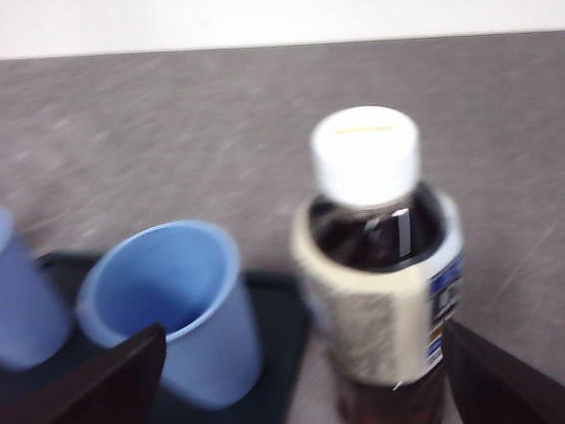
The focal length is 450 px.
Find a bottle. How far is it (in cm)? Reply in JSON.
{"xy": [378, 242], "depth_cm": 14.4}
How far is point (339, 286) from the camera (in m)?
0.15
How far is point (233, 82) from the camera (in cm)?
58.4
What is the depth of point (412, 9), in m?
0.58
